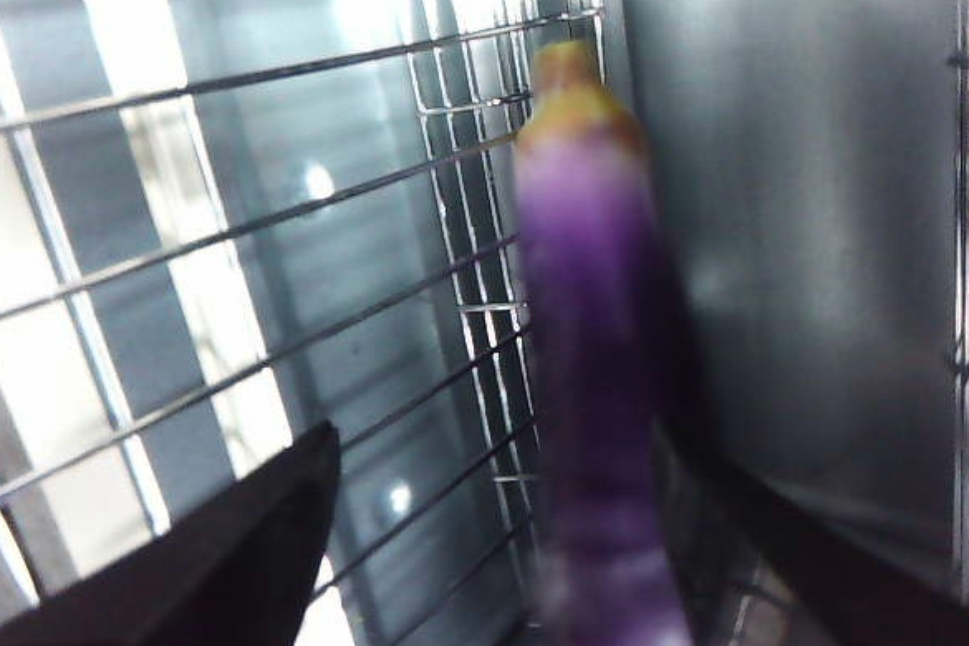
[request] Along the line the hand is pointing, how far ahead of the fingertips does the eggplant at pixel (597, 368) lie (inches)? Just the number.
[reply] 2.3
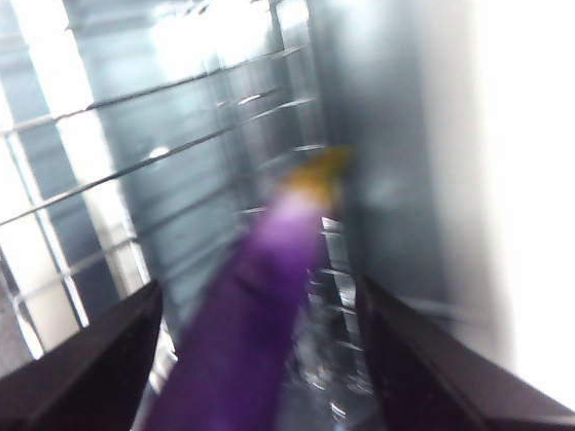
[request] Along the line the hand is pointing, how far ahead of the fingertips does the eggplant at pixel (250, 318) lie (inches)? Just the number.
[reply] 1.3
